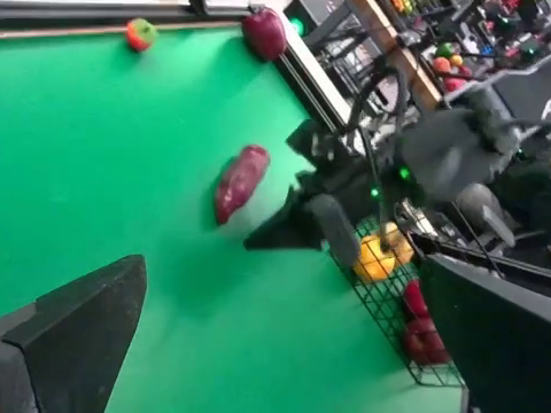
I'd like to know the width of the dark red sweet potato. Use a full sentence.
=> The dark red sweet potato has a width of 0.043 metres.
